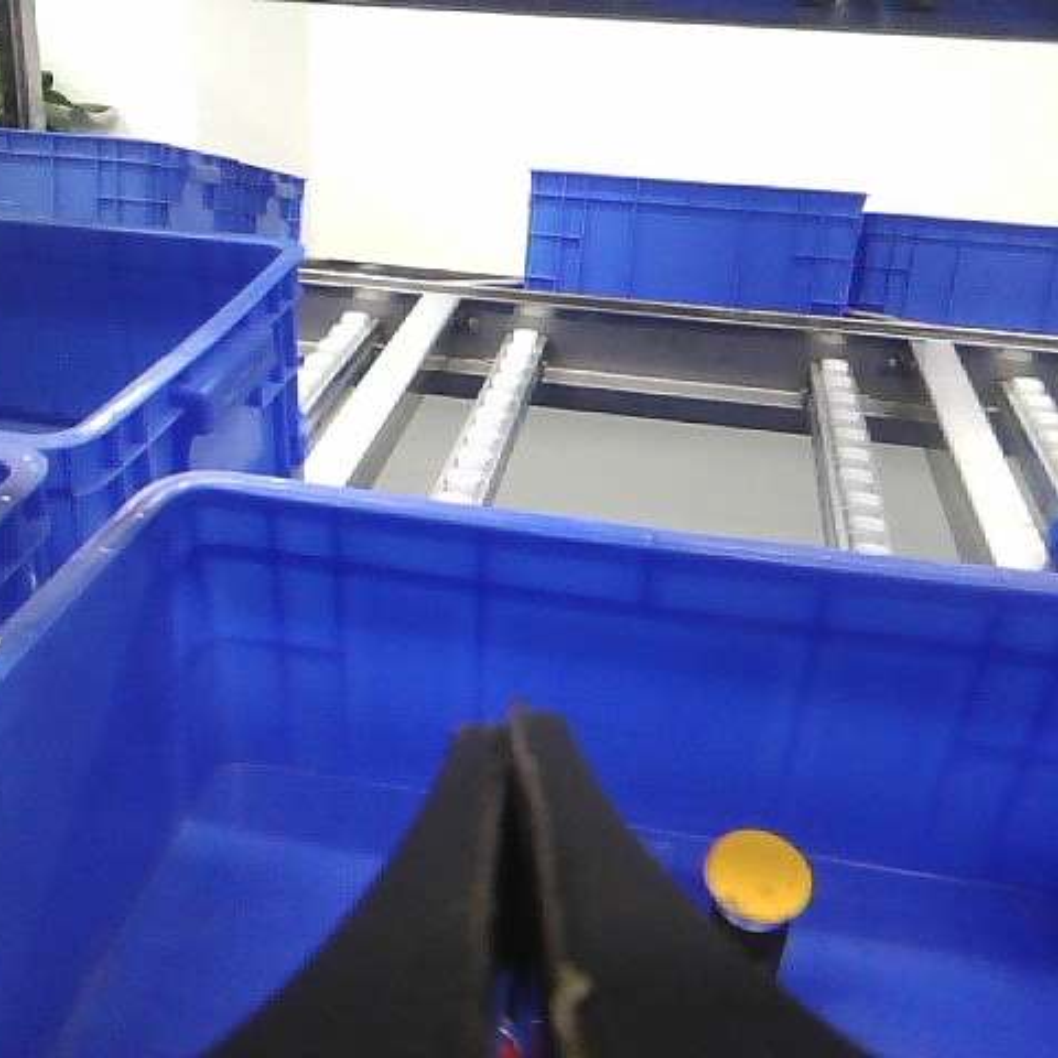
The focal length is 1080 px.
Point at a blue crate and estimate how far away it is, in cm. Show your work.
Pixel: (660, 241)
Edges: (530, 231), (853, 254)
Apparent size = sqrt((853 - 530)^2 + (254 - 231)^2) = 324 px
Actual size ≈ 42.3 cm
Distance = focal length * actual size / apparent size = 1080 * 42.3 / 324 = 141.0 cm
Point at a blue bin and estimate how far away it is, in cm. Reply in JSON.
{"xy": [131, 353], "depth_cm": 81.7}
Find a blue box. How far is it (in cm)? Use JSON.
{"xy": [82, 177], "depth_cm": 154.5}
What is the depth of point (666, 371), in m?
1.107
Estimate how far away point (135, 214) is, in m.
1.540
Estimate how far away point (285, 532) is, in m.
0.469
